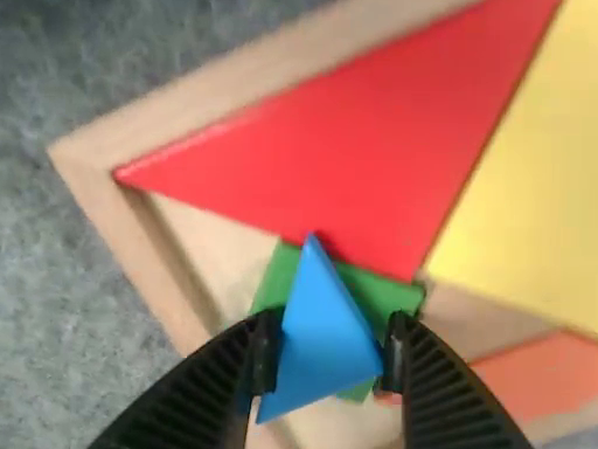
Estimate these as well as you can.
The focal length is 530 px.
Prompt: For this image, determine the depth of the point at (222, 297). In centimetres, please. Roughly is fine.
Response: It's 13 centimetres away.

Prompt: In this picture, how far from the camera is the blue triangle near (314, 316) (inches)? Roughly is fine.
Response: Roughly 5 inches from the viewpoint.

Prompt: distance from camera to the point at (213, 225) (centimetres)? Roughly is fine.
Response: I'd estimate 13 centimetres.

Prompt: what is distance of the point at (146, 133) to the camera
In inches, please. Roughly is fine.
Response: Roughly 4 inches.

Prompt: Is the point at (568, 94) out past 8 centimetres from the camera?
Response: yes

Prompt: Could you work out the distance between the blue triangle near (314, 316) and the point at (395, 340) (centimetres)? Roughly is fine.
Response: 2 centimetres or so.

